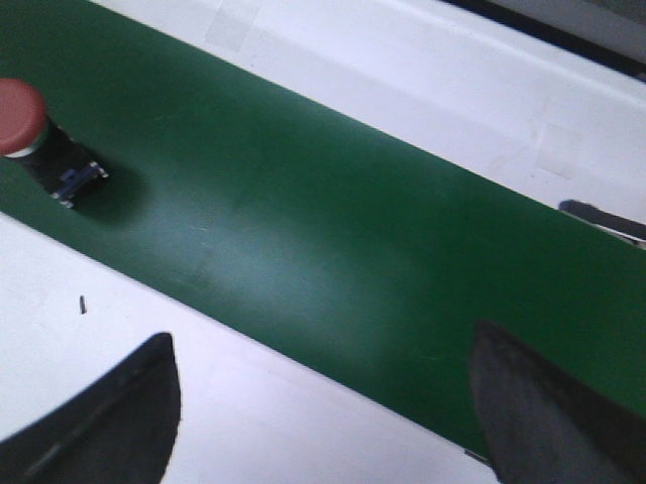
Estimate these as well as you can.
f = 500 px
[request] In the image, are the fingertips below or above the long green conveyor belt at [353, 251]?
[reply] below
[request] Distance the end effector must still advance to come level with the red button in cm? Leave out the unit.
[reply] 12.6
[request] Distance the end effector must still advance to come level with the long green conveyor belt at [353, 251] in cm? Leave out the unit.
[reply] 17.1
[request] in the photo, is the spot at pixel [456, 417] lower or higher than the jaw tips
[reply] lower
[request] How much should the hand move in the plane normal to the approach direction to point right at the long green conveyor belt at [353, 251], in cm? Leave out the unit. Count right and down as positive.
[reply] [1.6, 4.3]
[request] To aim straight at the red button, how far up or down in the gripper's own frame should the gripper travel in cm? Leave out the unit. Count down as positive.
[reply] -4.0
